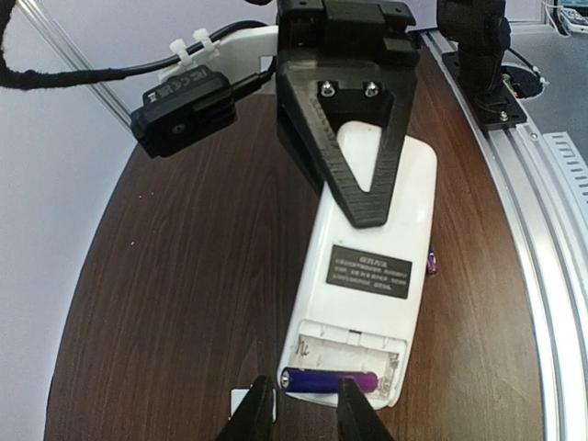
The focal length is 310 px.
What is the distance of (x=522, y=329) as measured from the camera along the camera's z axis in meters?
0.212

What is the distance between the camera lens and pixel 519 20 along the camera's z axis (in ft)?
1.380

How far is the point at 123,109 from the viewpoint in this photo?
670 millimetres

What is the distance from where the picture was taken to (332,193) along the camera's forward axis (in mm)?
133

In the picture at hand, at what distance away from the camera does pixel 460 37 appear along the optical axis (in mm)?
292

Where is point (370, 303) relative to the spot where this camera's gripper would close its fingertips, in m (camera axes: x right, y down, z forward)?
(0.027, -0.022, 0.031)

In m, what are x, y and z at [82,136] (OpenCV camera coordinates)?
(-0.508, -0.215, 0.569)

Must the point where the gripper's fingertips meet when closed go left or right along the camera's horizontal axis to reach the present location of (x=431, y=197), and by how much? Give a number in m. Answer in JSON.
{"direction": "right", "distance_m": 0.061}

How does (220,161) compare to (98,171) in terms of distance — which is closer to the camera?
(220,161)

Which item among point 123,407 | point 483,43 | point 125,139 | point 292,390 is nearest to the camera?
point 292,390

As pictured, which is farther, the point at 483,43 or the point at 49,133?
the point at 49,133

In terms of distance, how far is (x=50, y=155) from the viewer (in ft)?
1.609

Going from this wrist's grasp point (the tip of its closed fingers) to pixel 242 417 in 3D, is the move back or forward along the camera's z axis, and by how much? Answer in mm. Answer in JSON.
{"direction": "back", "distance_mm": 26}

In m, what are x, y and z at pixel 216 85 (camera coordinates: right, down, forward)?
(-0.041, -0.068, 0.132)

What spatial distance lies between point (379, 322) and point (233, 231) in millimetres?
302

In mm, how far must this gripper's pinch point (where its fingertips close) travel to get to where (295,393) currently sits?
23

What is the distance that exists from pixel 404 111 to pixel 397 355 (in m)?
0.111

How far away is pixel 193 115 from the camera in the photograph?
138mm

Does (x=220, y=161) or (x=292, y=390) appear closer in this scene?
(x=292, y=390)

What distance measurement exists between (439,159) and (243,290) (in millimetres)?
275

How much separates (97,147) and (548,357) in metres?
0.866

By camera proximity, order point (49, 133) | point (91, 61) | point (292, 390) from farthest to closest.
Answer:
point (91, 61), point (49, 133), point (292, 390)

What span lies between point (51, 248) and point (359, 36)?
2.114 ft

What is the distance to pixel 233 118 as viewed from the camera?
0.156 metres

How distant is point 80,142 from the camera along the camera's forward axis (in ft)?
1.846

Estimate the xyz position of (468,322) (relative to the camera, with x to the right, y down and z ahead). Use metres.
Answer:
(0.145, 0.081, 0.236)

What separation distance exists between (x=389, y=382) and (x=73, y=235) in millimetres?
660
